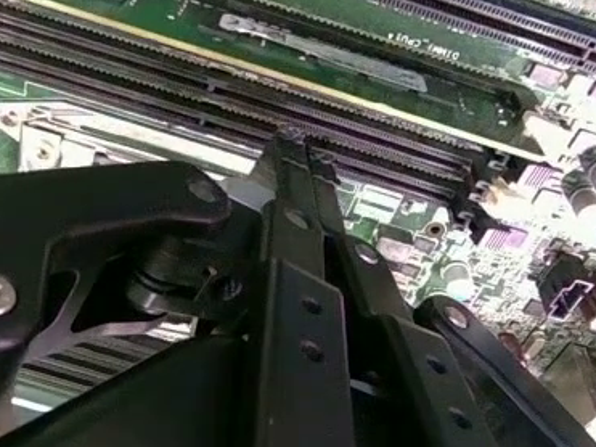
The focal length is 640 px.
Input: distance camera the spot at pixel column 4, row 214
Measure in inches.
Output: approx. 3.2 inches
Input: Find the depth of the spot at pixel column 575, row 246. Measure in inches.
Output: approx. 7.5 inches
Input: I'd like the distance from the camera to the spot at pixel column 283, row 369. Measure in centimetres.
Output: approx. 7.6 centimetres
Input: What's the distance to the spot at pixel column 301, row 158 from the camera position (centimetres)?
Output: approx. 15.0 centimetres
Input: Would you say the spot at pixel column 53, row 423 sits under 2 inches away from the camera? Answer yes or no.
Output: no
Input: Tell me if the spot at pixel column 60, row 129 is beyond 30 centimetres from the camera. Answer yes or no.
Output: no
